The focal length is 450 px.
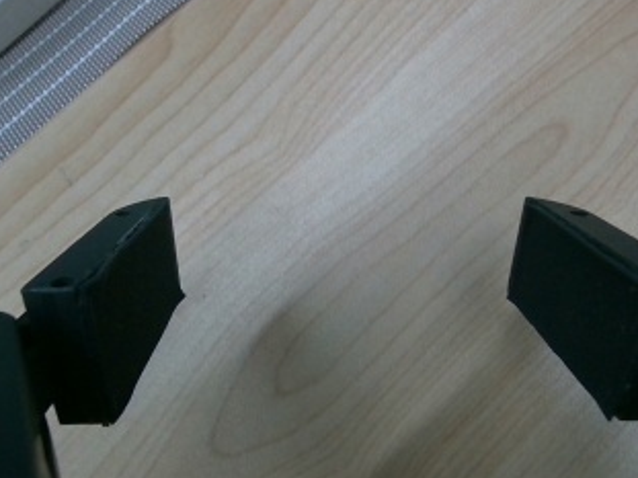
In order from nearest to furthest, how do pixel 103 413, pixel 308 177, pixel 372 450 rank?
pixel 103 413, pixel 372 450, pixel 308 177

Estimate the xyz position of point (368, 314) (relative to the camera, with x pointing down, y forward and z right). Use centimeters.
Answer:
(2.0, 11.6, 1.3)

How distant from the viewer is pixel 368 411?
0.355ft

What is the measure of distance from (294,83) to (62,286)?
4.05 inches

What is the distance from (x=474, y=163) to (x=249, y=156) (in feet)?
0.22

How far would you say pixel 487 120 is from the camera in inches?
5.05

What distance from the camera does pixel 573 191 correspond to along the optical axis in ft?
0.38

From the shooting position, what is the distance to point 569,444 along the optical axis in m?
0.10

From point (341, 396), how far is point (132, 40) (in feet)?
0.49

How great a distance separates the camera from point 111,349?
73 mm

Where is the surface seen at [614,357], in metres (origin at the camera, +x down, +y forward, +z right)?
(0.019, 0.072, 0.048)

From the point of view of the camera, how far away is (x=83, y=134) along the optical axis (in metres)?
0.16

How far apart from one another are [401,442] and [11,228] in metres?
0.14

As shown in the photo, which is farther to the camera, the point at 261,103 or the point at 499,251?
the point at 261,103

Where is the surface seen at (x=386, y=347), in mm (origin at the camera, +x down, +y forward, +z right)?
(28, 113, 17)

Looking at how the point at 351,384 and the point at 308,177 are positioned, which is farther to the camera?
the point at 308,177

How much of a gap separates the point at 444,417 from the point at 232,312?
61 mm

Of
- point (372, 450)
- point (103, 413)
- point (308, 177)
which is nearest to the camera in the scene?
point (103, 413)

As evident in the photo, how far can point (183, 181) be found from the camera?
5.61 inches

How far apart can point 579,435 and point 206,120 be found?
0.449 ft

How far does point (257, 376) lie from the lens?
117 millimetres

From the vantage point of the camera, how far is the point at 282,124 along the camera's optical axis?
5.60 inches

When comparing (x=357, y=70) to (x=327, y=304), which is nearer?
(x=327, y=304)
